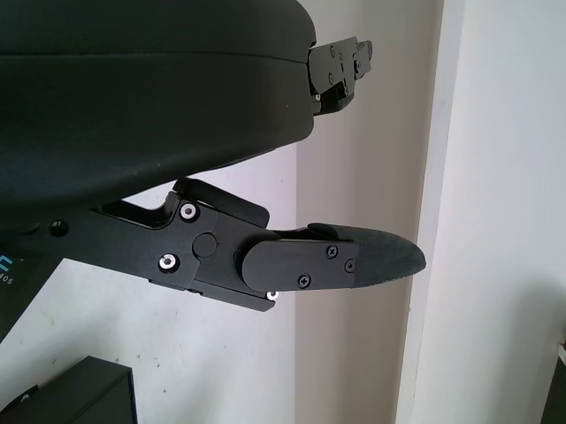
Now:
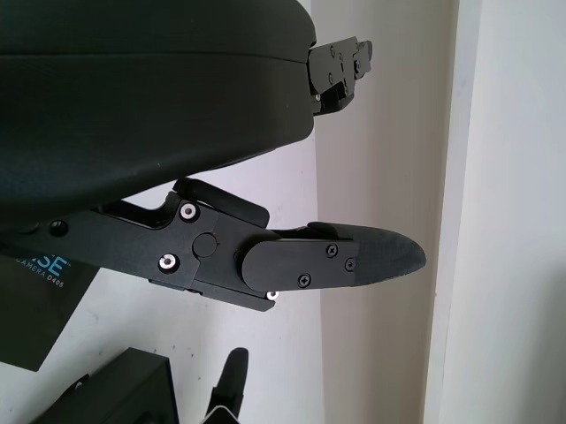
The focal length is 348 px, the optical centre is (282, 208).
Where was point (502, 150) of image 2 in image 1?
[478, 166]
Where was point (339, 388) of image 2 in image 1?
[310, 403]
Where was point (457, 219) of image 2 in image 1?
[434, 232]
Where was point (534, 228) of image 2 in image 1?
[506, 244]
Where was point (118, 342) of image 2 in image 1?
[76, 350]
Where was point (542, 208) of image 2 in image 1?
[514, 225]
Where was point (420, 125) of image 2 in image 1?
[400, 138]
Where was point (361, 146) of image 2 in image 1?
[341, 156]
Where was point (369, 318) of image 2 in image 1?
[343, 331]
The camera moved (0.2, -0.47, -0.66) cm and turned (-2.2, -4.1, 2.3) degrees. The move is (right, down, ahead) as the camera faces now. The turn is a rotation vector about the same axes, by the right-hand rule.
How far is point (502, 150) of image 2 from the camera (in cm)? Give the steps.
In image 1: (478, 166)
Lens distortion: small
Without the rotation = (478, 166) rotated by (2.2, 4.1, -2.3) degrees = (511, 141)
Parallax in x = 511 − 502 = 9 px, too small to triangulate
Estimated depth ≈ 26.0 cm
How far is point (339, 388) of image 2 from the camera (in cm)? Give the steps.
In image 1: (310, 403)
Lens distortion: small
Without the rotation = (310, 403) rotated by (2.2, 4.1, -2.3) degrees = (342, 386)
Parallax in x = 342 − 339 = 3 px, too small to triangulate
Estimated depth ≈ 38.4 cm
